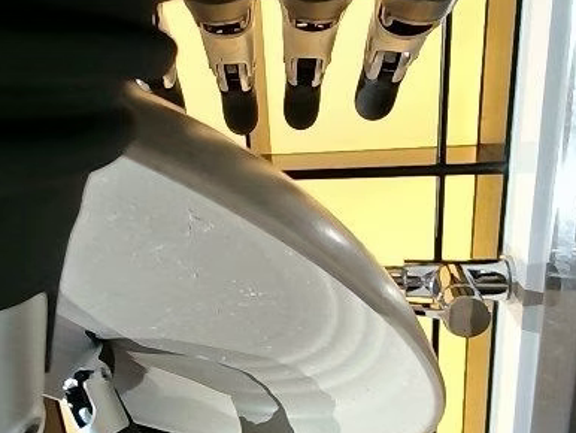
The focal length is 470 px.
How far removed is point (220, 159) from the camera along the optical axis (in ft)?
0.294

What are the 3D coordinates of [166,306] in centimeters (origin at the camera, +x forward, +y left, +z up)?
(16.9, 4.5, -3.3)

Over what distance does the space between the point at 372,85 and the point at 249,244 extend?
0.064m

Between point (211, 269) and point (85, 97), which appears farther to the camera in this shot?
point (211, 269)

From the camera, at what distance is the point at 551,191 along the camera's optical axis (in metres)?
0.438

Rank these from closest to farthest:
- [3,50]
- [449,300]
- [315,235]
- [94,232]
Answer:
1. [3,50]
2. [315,235]
3. [94,232]
4. [449,300]

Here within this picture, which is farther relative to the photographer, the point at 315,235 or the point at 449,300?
the point at 449,300

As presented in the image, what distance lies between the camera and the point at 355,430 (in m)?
0.155

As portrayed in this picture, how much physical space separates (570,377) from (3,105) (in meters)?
0.532

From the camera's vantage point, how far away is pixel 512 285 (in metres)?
0.490

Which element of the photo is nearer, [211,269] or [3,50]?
[3,50]

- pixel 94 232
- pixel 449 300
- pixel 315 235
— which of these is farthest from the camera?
pixel 449 300

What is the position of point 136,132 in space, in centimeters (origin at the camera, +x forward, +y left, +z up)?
(6.9, 2.3, 1.3)

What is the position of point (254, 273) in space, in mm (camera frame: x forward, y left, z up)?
(136, 10, -17)

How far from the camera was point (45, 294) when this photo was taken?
0.216 feet

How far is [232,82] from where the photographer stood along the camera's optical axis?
14.8 cm

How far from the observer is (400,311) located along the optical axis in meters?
0.114

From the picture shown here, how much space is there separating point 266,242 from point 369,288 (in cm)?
2.5

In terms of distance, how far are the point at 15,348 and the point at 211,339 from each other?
11.9 centimetres

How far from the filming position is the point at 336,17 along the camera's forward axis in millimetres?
106

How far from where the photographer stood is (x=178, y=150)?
84 millimetres

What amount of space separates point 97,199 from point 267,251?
5.3 cm
